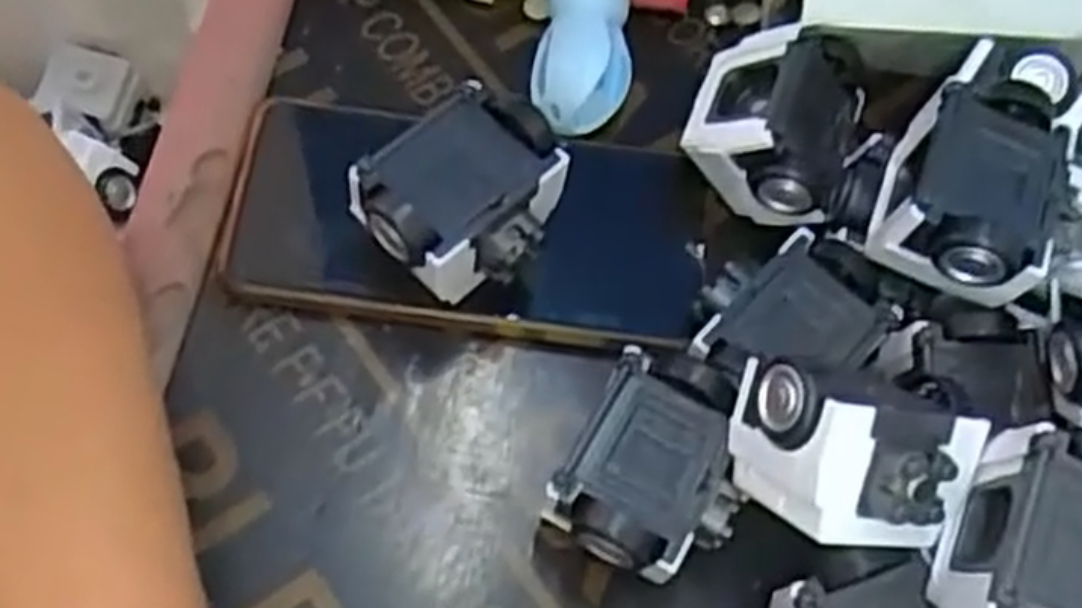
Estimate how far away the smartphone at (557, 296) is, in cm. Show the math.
Edges: (232, 213), (698, 278)
True size across the line of sight ≈ 16.2 cm
Size in pixels = √((698 - 232)² + (278 - 213)²) = 471 px
Focal length ≈ 1140 px
Depth = focal length · true size / size in pixels = 1140 · 16.2 / 471 = 39.2 cm
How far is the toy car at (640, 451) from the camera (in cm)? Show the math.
Edges: (702, 400), (607, 562)
True size across the line of sight ≈ 5.7 cm
Size in pixels = √((702 - 607)² + (562 - 400)²) = 188 px
Depth = focal length · true size / size in pixels = 1140 · 5.7 / 188 = 34.6 cm
